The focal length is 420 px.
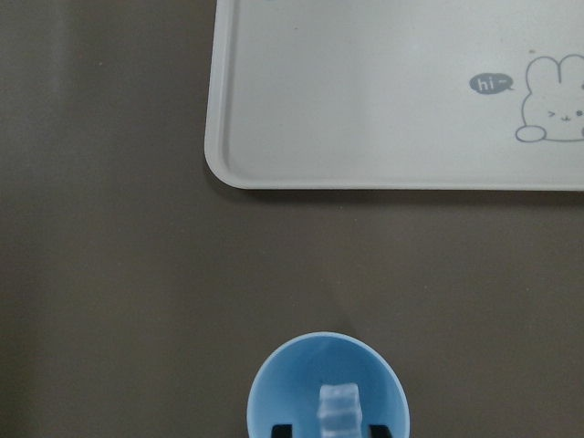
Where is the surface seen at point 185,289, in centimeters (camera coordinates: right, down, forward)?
(-7.8, 5.2, 30.7)

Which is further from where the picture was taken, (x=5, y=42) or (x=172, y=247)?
(x=5, y=42)

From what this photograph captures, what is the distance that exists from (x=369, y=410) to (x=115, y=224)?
0.23 metres

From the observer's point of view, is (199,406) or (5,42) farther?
(5,42)

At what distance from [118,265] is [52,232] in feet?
0.21

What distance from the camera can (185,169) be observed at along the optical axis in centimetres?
32.5

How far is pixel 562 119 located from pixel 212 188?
24.9 cm

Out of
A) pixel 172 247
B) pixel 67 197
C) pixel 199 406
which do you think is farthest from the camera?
pixel 67 197

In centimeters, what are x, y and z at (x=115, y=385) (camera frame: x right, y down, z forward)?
(-12.7, 12.0, 30.2)

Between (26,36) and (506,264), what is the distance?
1.426 feet

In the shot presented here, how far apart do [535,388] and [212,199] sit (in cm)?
24.8

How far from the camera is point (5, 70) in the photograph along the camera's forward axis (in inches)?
14.61

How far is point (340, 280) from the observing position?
0.951 ft

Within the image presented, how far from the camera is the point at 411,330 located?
0.28 m

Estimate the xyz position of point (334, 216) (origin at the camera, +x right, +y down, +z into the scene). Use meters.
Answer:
(0.029, -0.001, 0.299)

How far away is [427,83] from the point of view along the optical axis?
0.30 meters

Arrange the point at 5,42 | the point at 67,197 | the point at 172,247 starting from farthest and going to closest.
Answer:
the point at 5,42 > the point at 67,197 > the point at 172,247

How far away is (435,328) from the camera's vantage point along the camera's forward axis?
0.900ft

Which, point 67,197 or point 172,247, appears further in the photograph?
point 67,197

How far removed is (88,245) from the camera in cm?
32.6

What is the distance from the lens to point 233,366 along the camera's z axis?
0.956 feet

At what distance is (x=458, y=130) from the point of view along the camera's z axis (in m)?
0.29

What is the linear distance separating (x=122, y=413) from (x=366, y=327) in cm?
18.2
